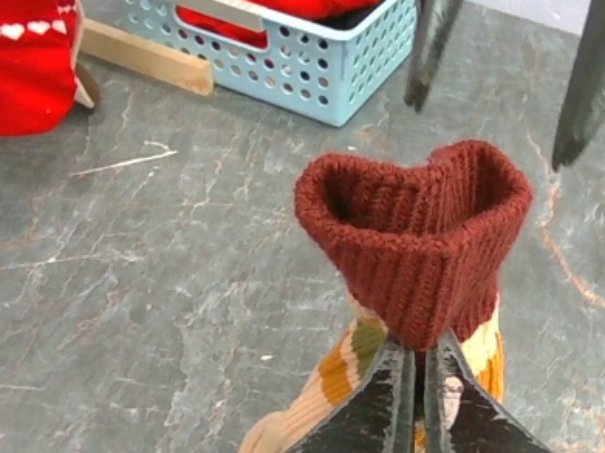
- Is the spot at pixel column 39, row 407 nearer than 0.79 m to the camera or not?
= yes
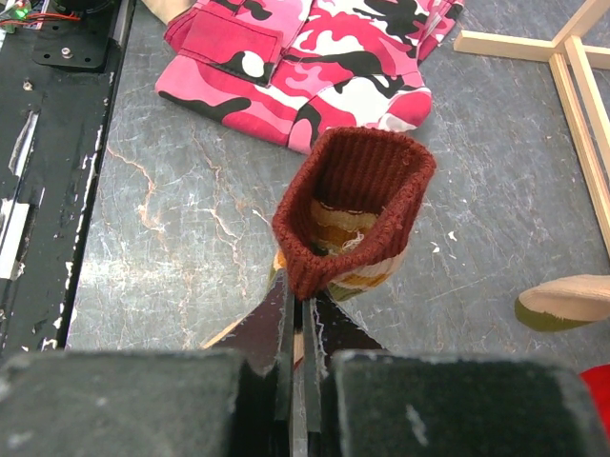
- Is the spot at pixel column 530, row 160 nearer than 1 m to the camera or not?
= yes
